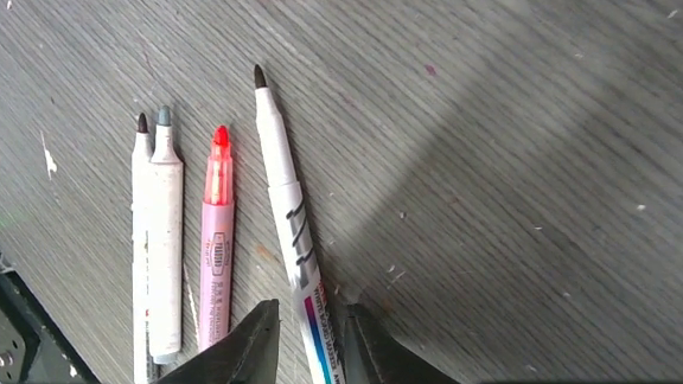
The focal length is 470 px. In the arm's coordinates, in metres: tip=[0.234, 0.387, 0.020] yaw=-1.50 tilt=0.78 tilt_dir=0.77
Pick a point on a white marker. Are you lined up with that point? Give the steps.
White marker: pixel (308, 298)
Going straight down, the gripper lands at: (310, 312)
Gap right in the image ~ -0.001 m
Gap up in the image ~ 0.004 m
Image right, in the arm's axes = (cos(yaw), sin(yaw)) = (cos(-1.50), sin(-1.50)) = (0.071, -0.997)
Image up, in the arm's axes = (-sin(yaw), cos(yaw)) = (0.997, 0.071)
Move = gap right * image right + gap up * image up = -0.001 * (0.071, -0.997) + 0.004 * (0.997, 0.071) = (0.004, 0.001) m
New position = tip + move = (0.234, 0.387) + (0.004, 0.001) = (0.238, 0.388) m
Length of the move = sqrt(0.004**2 + 0.001**2) = 0.004 m
Lined up (within 0.02 m)? 0.004 < 0.02, so yes
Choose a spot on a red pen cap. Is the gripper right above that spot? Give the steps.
Red pen cap: pixel (219, 179)
Going straight down, the gripper lands at: (310, 312)
Gap right in the image ~ -0.035 m
Gap up in the image ~ 0.040 m
Image right, in the arm's axes = (cos(yaw), sin(yaw)) = (cos(-1.50), sin(-1.50)) = (0.071, -0.997)
Image up, in the arm's axes = (-sin(yaw), cos(yaw)) = (0.997, 0.071)
Move = gap right * image right + gap up * image up = -0.035 * (0.071, -0.997) + 0.040 * (0.997, 0.071) = (0.037, 0.038) m
New position = tip + move = (0.234, 0.387) + (0.037, 0.038) = (0.271, 0.425) m
Length of the move = sqrt(0.037**2 + 0.038**2) = 0.053 m
Lined up (within 0.02 m)? 0.053 >= 0.02, so no
